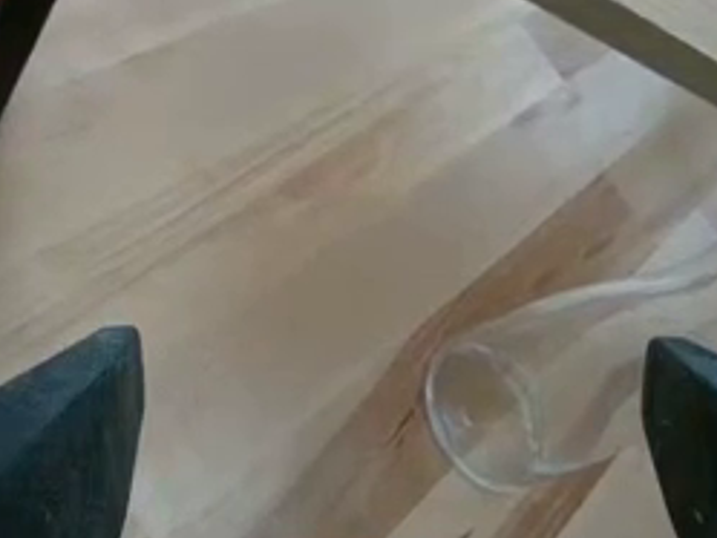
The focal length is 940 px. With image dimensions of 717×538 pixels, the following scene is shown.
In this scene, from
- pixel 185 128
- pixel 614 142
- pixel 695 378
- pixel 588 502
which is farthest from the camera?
pixel 614 142

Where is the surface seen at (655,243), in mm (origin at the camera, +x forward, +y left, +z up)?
(442, -138, 13)

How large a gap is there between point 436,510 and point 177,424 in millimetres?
95

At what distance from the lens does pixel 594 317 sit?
396mm

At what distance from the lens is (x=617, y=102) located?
0.468 metres

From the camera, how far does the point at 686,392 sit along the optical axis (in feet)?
0.326

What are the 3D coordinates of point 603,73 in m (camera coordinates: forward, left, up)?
(0.472, -0.124, 0.099)

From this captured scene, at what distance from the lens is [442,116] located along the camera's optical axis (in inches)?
15.51

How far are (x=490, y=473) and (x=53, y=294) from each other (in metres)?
0.163

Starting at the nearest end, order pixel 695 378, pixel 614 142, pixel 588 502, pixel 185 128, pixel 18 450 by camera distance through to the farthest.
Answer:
1. pixel 18 450
2. pixel 695 378
3. pixel 185 128
4. pixel 588 502
5. pixel 614 142

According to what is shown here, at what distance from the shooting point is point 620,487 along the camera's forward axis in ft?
1.204

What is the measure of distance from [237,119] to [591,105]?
0.660ft

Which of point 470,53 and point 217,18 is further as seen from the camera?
point 470,53

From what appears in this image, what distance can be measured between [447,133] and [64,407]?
0.322 m

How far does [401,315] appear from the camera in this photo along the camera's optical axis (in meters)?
0.341

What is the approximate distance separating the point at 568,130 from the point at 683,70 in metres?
0.211

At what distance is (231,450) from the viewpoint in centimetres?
28.5

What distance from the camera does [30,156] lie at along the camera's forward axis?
284 mm

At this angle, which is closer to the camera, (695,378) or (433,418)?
(695,378)

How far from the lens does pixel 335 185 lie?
0.347 meters

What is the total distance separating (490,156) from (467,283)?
0.066m

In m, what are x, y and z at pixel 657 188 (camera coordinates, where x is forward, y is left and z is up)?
(0.458, -0.145, 0.040)

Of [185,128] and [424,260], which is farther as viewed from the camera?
[424,260]
